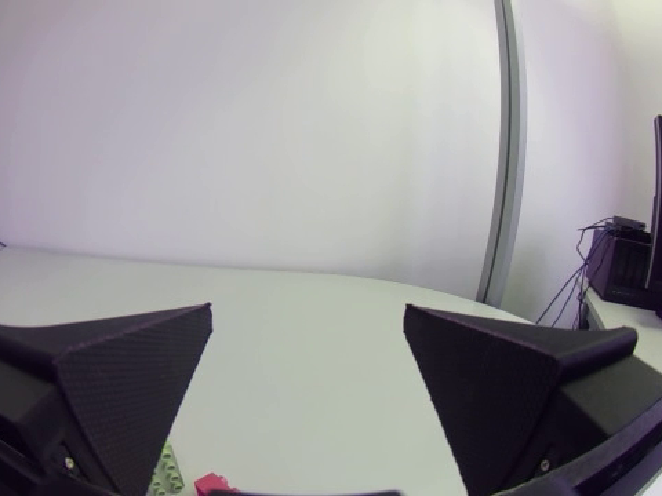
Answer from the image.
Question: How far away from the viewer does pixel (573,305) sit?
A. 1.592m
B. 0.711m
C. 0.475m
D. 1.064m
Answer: D. 1.064m

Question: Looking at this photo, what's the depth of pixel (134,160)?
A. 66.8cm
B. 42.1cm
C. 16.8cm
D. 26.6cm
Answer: A. 66.8cm

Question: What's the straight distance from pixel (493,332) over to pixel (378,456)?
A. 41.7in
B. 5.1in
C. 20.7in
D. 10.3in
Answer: D. 10.3in

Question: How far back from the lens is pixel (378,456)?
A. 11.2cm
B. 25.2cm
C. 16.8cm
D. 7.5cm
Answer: B. 25.2cm

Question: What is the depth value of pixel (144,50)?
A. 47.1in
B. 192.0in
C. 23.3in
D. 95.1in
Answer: C. 23.3in

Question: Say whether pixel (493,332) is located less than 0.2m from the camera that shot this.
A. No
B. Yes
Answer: B. Yes

